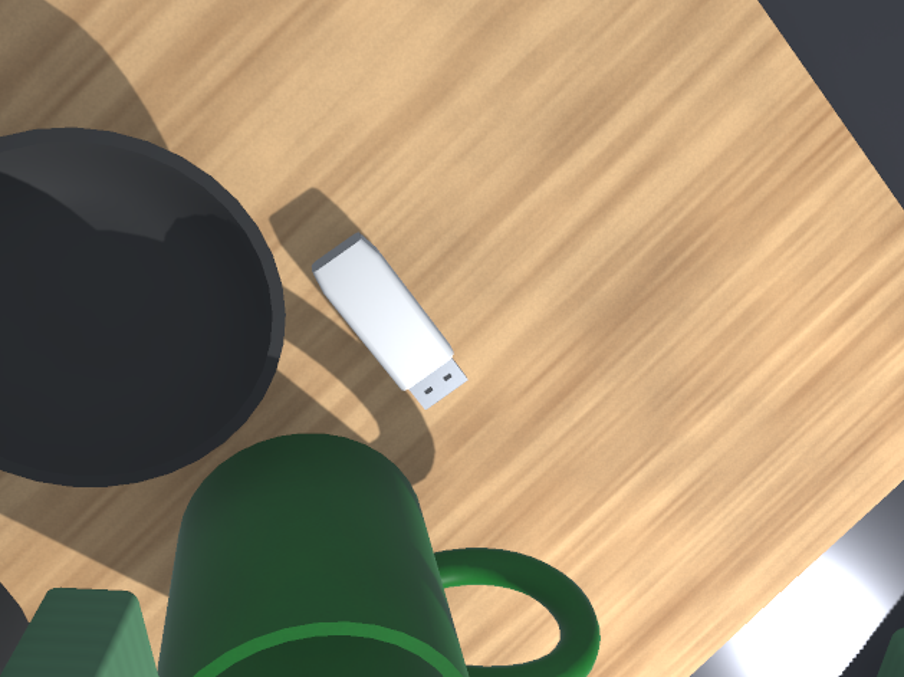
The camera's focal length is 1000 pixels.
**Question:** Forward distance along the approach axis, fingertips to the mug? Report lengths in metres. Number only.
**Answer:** 0.073

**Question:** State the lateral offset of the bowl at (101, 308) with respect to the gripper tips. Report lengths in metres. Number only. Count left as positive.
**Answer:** +0.106

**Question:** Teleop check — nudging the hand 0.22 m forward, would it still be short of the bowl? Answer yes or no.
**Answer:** No

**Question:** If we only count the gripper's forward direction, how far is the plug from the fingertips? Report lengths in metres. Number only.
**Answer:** 0.141

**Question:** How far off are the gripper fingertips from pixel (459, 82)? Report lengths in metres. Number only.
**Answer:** 0.172

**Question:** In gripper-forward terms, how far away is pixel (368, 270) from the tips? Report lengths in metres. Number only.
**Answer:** 0.143

